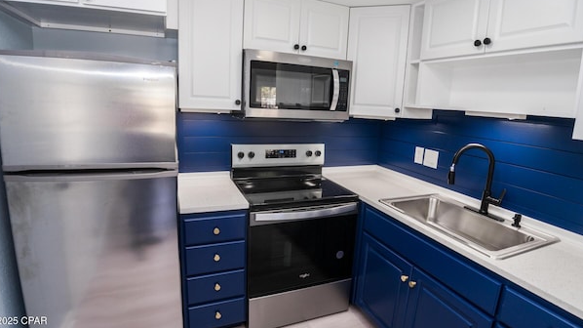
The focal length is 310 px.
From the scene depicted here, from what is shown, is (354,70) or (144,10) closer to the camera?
(144,10)

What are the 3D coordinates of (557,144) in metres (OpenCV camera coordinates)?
(1.34, -0.10, 1.53)

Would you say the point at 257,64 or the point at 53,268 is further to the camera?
the point at 257,64

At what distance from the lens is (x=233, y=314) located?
6.53ft

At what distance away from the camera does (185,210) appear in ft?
5.72

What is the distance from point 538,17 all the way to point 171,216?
195cm

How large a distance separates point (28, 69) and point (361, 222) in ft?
6.33

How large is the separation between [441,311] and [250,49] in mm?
1802

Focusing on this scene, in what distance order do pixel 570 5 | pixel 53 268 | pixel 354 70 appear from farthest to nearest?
pixel 354 70 → pixel 53 268 → pixel 570 5

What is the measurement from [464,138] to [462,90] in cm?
32

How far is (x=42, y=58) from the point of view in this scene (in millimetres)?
1287

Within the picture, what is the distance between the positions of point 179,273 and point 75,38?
1.52 m

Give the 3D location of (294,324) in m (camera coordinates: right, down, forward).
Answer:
(0.02, 1.10, 2.13)

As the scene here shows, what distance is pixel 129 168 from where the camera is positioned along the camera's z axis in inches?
58.4

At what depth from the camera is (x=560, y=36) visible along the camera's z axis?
126cm

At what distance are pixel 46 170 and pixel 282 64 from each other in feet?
4.37

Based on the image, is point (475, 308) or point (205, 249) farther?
point (205, 249)

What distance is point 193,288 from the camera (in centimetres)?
187

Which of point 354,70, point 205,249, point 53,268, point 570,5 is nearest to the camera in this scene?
point 570,5

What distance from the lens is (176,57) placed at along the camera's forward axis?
210 centimetres

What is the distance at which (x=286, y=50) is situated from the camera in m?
2.04

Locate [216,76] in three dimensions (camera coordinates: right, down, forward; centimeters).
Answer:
(-46, -54, 193)

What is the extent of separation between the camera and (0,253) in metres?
1.47
